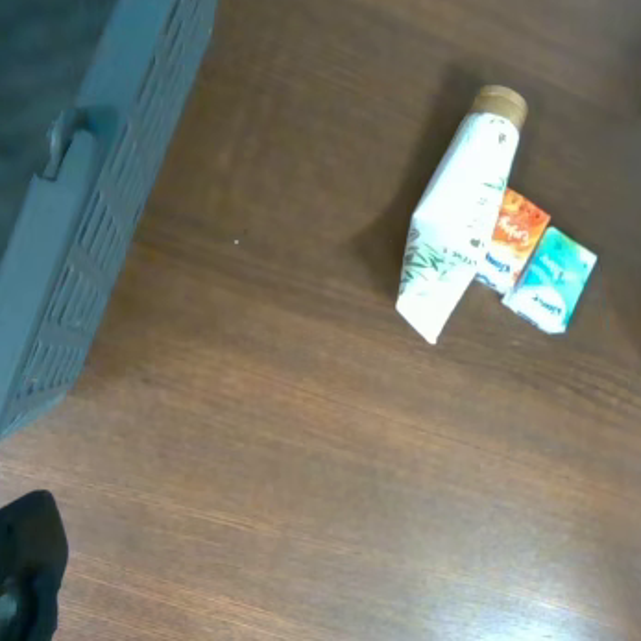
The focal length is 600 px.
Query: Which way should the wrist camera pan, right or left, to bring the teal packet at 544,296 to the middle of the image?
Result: Right.
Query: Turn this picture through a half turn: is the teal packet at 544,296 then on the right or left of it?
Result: Left.
